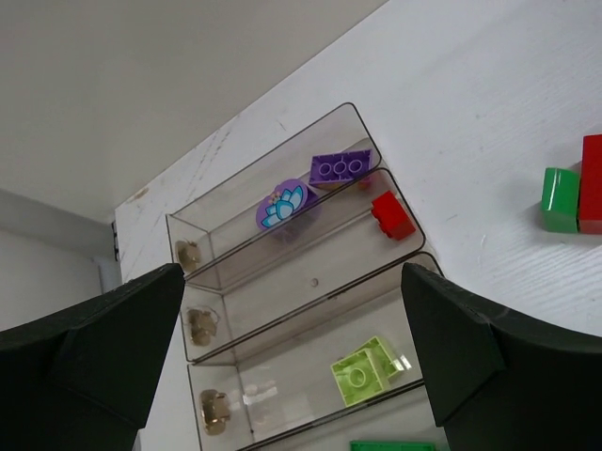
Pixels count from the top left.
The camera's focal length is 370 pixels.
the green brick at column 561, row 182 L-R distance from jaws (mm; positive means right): +180
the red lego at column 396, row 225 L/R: right
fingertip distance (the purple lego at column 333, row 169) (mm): 226
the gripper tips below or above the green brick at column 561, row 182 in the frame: below
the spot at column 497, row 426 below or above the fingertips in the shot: below
